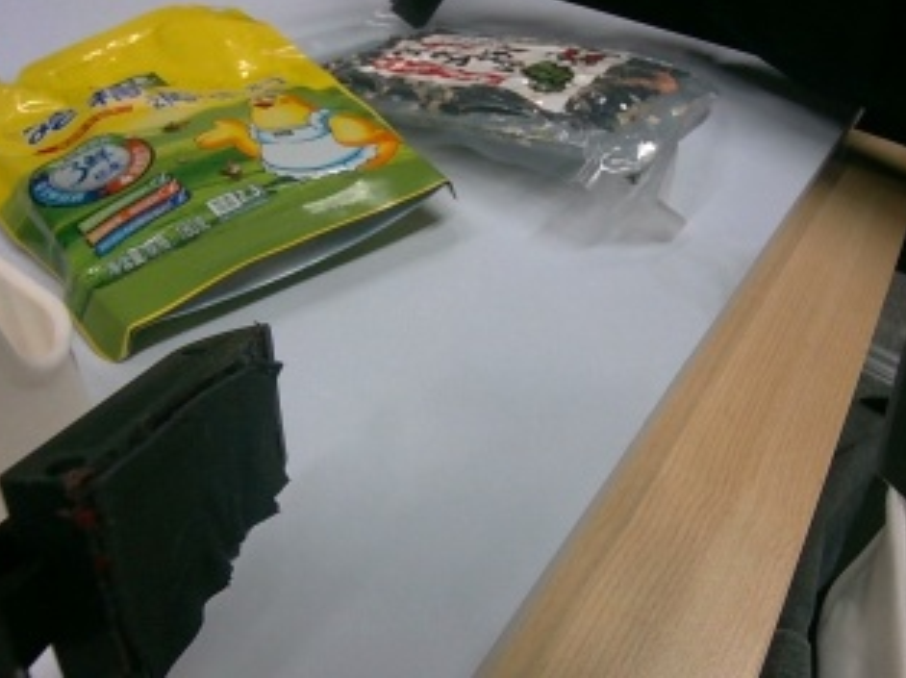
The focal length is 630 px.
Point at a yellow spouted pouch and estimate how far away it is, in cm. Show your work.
Pixel: (177, 160)
Edge pixels: (16, 239), (334, 80)
Size in pixels = sqrt((334 - 16)^2 + (239 - 80)^2) = 356 px
Physical size ≈ 14.0 cm
Depth = focal length * physical size / size in pixels = 630 * 14.0 / 356 = 24.8 cm
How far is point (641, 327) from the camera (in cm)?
23.1
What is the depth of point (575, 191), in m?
0.297
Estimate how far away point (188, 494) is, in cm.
6.8
